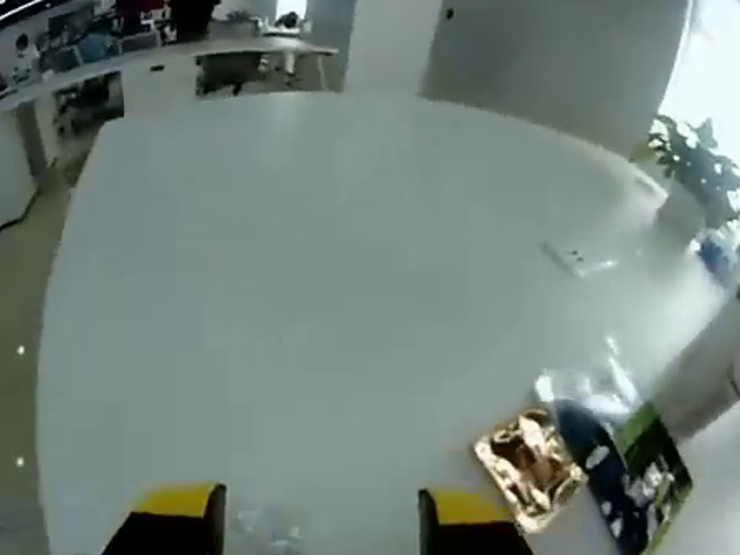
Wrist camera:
Give the 3D distance separating the spot at (x=536, y=253) and the spot at (x=311, y=164). (Unit: inches) Roughly is fine. Digits only. -> 10
The spot at (x=481, y=85) and the spot at (x=311, y=164): which of them is farther from the lens? -> spot at (x=481, y=85)
Quick one: how much further out is the spot at (x=544, y=90) than the spot at (x=298, y=486) (inches)? Roughly is fine. Digits only. -> 79
does the spot at (x=608, y=461) exceed 5.2 inches in distance from the camera
Write 1 for yes and 0 for no. -> 1
